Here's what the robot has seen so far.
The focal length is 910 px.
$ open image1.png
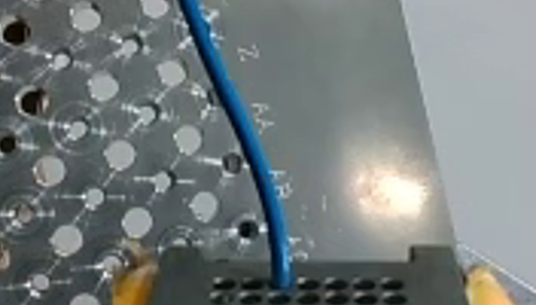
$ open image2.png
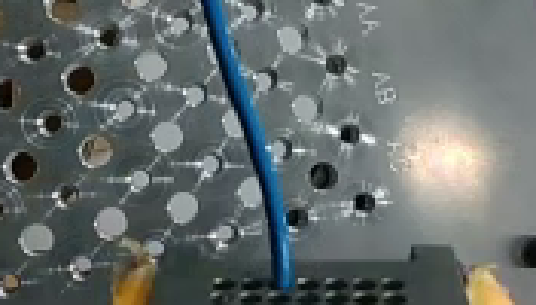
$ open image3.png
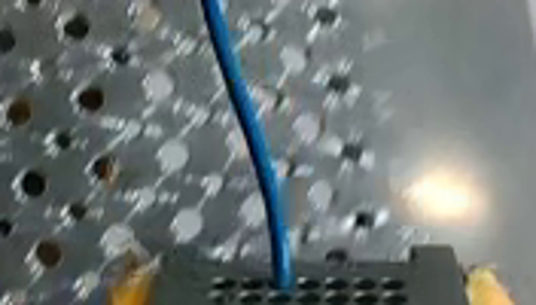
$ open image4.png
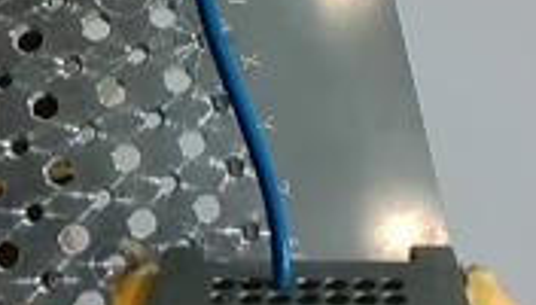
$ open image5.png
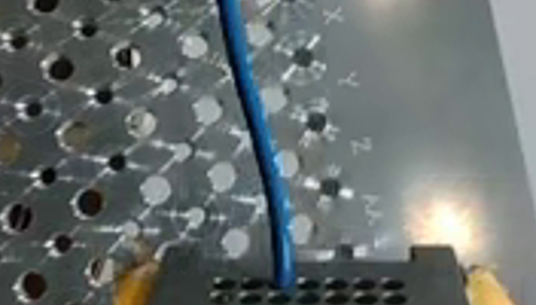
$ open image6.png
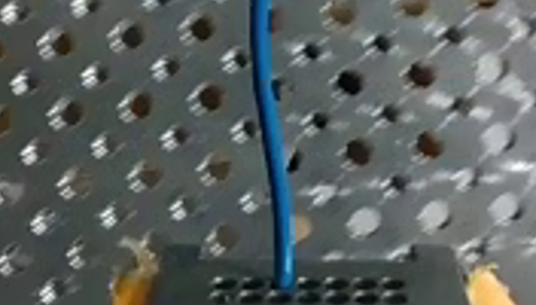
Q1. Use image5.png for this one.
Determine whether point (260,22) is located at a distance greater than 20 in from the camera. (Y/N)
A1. N

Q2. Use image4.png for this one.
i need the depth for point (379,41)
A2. 11.3 in

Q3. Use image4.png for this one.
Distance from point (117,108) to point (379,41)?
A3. 3.3 in

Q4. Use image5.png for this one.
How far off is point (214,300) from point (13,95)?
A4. 6.6 in

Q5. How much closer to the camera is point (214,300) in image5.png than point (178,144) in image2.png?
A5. 5.5 in

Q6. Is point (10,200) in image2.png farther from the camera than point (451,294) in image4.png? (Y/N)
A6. Y

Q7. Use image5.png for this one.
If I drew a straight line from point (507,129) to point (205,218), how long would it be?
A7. 3.8 in

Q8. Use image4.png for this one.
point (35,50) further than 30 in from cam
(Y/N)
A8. N

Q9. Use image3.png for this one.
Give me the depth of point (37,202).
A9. 10.0 in

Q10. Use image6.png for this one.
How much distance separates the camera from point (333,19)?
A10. 10.1 in

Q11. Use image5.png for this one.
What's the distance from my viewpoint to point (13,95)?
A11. 10.4 in

